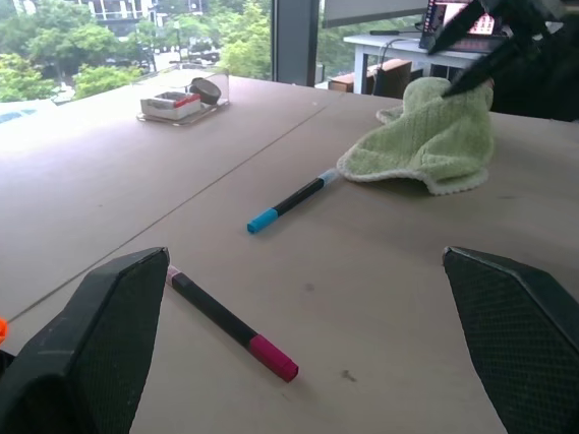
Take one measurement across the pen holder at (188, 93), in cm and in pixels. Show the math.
Real size ≈ 14.5 cm
Edges: (138, 96), (228, 92)
Size in pixels = sqrt((228 - 138)^2 + (96 - 92)^2) = 90 px
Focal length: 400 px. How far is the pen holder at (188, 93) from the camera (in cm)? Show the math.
Depth = focal length * real size / size in pixels = 400 * 14.5 / 90 = 64.4 cm
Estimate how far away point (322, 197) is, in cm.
38.4
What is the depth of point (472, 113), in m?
0.422
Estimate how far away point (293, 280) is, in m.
0.281
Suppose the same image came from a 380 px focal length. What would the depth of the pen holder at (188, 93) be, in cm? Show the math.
Depth = focal length * real size / size in pixels = 380 * 14.5 / 90 = 61.2 cm
